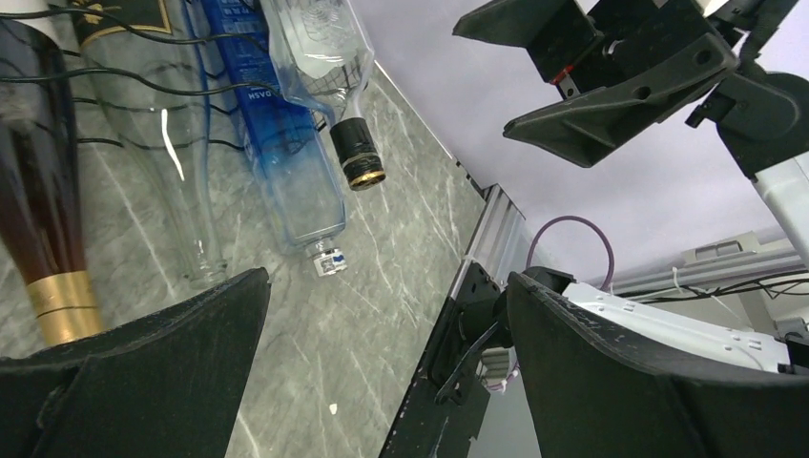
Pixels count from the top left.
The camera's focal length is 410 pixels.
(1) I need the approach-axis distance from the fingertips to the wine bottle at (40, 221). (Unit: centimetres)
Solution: Around 7.5 centimetres forward.
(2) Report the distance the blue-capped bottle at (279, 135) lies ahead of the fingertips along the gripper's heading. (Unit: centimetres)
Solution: 21.5 centimetres in the pointing direction.
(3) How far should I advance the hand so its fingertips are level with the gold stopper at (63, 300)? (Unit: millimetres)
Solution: Estimated 36 millimetres.
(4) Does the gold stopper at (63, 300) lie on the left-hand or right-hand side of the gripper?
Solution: The answer is left.
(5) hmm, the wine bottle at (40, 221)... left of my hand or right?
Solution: For the wine bottle at (40, 221), it's left.
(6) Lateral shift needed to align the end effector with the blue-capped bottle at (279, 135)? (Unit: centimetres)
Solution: From here, 10.7 centimetres to the left.
